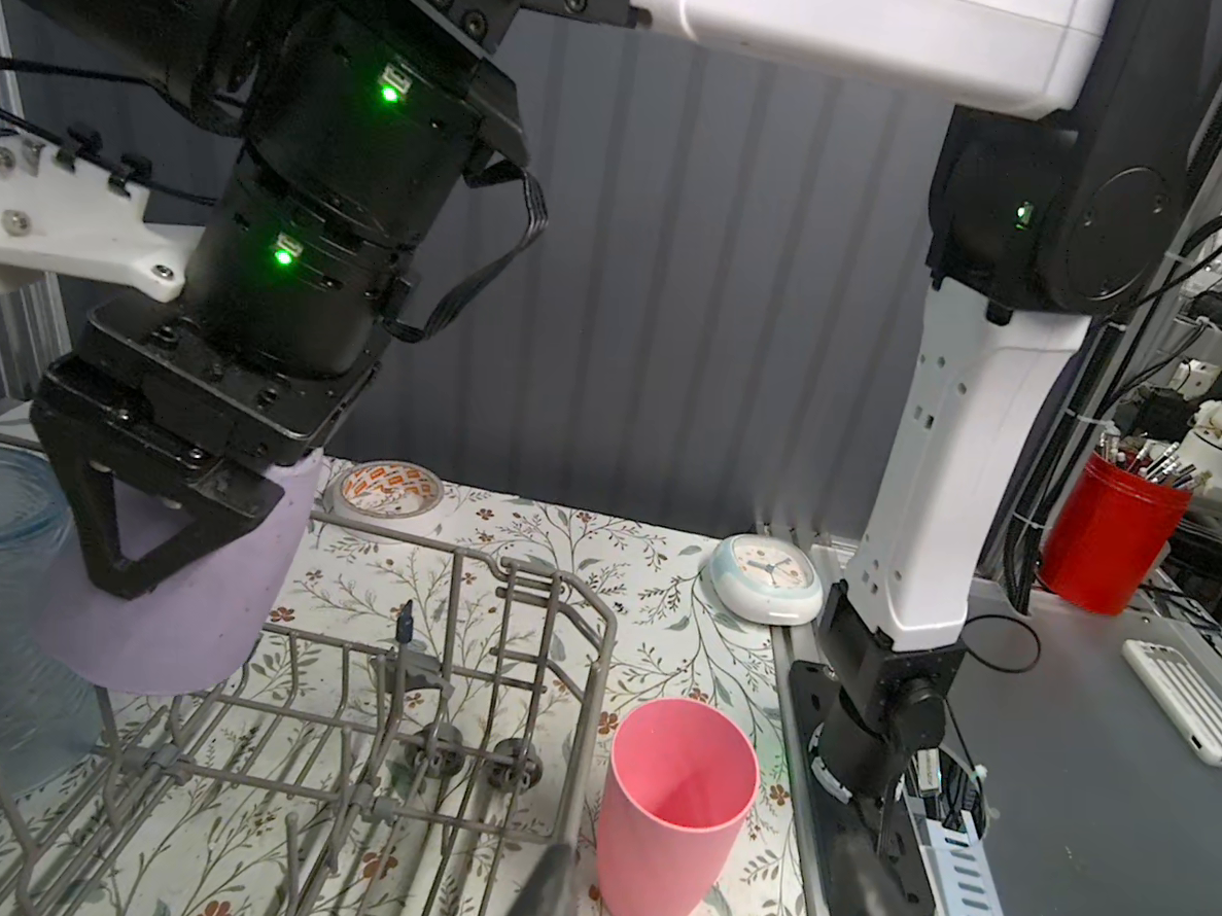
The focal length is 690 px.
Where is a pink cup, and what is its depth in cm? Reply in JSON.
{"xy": [684, 779], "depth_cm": 42.0}
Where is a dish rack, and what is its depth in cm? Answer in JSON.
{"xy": [409, 860], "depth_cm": 38.8}
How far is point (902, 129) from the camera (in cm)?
59.6
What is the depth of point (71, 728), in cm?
35.6
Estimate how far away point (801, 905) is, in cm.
42.3
